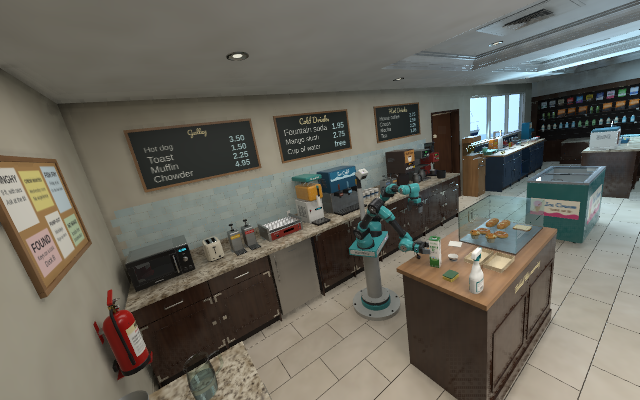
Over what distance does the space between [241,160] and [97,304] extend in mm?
1857

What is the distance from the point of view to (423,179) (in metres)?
4.427

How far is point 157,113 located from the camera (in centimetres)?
241.1

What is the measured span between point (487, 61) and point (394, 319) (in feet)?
12.616

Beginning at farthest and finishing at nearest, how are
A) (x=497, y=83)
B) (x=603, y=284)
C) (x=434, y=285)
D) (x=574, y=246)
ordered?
(x=497, y=83) → (x=574, y=246) → (x=603, y=284) → (x=434, y=285)

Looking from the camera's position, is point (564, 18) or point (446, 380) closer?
point (446, 380)

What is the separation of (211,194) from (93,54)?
1.638 m

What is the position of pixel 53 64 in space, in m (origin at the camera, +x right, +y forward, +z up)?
(-1.496, 1.346, 0.761)

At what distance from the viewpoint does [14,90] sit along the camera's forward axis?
1.363 metres

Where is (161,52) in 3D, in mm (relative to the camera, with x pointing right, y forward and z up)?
(-938, 1419, 873)

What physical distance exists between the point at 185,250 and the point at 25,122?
137.0 cm

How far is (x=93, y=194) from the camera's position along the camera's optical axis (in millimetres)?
2207

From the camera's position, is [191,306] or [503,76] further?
[503,76]

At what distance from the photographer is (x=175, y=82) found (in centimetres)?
198.8

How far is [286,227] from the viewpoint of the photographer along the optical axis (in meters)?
2.868

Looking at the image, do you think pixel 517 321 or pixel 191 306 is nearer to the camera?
pixel 517 321

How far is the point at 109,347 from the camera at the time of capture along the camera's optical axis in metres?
1.495

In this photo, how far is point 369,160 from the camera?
4.125 m

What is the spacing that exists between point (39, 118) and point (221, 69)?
121.4cm

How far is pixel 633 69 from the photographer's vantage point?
20.364 ft

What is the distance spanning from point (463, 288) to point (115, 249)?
3.010 metres

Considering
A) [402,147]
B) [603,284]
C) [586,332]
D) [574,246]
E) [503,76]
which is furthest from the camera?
[503,76]

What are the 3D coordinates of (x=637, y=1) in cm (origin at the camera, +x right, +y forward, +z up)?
(312.7, 236.2, 195.5)
